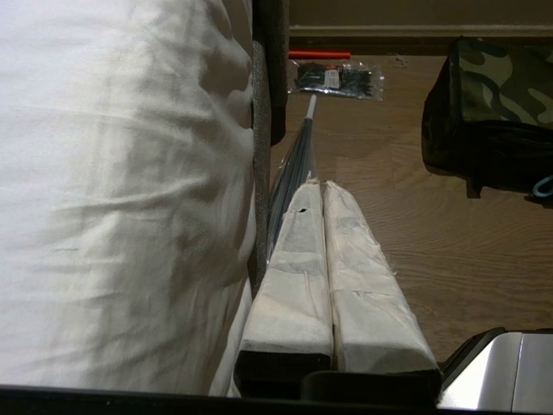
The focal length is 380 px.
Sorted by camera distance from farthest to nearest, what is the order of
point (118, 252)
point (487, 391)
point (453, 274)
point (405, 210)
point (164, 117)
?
point (405, 210) → point (453, 274) → point (487, 391) → point (164, 117) → point (118, 252)

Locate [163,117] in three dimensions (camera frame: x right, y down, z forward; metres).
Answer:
(-0.060, -0.048, 0.201)

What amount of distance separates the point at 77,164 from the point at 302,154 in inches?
25.17

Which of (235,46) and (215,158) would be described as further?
(235,46)

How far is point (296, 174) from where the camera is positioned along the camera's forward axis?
76.0 cm

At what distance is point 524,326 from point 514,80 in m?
0.436

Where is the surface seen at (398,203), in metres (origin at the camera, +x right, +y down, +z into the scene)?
(0.250, -0.008, 0.755)

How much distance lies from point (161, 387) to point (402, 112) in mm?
802

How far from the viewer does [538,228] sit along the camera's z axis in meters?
0.718

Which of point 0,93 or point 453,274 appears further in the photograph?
point 453,274

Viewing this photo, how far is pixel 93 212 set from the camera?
0.164 meters

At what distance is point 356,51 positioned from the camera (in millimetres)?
896

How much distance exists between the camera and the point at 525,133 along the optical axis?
0.618m

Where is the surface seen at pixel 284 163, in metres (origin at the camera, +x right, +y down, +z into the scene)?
(0.018, -0.092, 0.779)

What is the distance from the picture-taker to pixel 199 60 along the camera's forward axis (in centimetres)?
24.3

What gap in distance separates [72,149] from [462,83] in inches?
26.16

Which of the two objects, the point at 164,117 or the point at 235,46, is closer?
the point at 164,117

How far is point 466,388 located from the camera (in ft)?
1.336

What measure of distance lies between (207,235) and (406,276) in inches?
21.93

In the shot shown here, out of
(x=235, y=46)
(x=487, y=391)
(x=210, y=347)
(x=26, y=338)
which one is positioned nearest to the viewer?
(x=26, y=338)

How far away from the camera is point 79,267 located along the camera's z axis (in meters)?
0.154

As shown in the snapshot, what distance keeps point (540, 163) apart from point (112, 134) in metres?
0.735

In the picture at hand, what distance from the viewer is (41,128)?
0.171m
